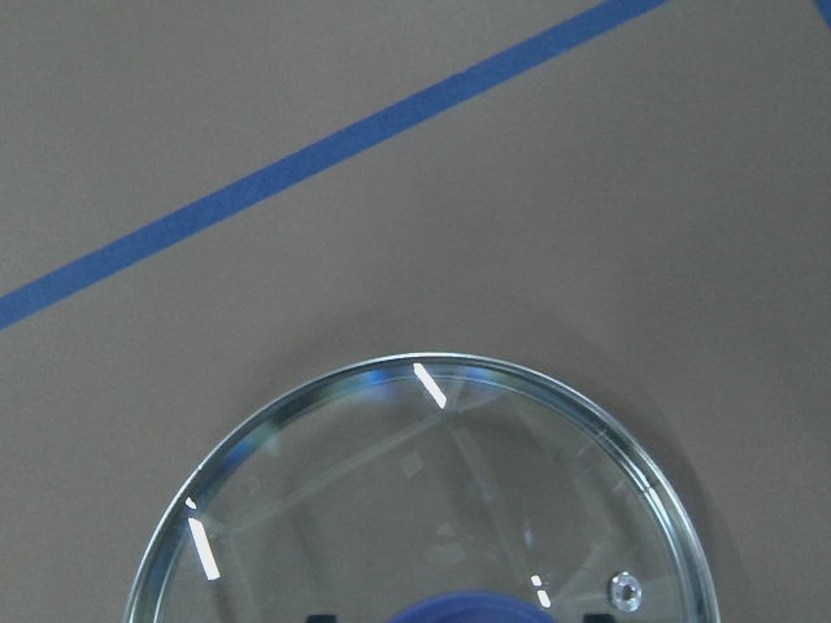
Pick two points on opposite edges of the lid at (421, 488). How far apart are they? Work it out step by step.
Physical span: about 16.0 cm
Endpoints: (183, 488), (670, 488)
Apparent span = 670 - 183 = 487 px
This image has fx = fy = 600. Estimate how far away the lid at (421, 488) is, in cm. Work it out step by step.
Distance from the camera = focal length * physical span / apparent span = 600 * 16.0 / 487 = 19.7 cm
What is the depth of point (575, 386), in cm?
20.9
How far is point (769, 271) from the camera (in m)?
0.21
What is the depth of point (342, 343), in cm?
20.8
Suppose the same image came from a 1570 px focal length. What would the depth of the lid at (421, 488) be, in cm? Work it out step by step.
Distance from the camera = focal length * physical span / apparent span = 1570 * 16.0 / 487 = 51.6 cm
